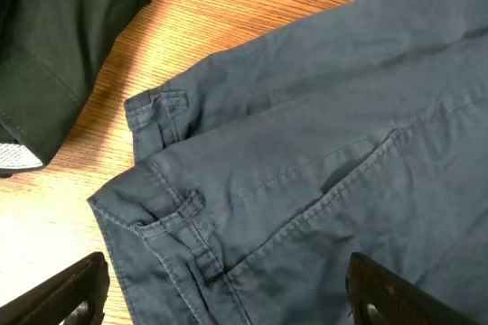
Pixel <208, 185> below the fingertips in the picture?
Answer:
No.
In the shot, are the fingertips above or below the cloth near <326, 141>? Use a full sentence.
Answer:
In the shot, the fingertips are below the cloth near <326, 141>.
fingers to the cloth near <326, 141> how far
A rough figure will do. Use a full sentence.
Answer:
The distance from the fingertips to the cloth near <326, 141> is 0.15 m.
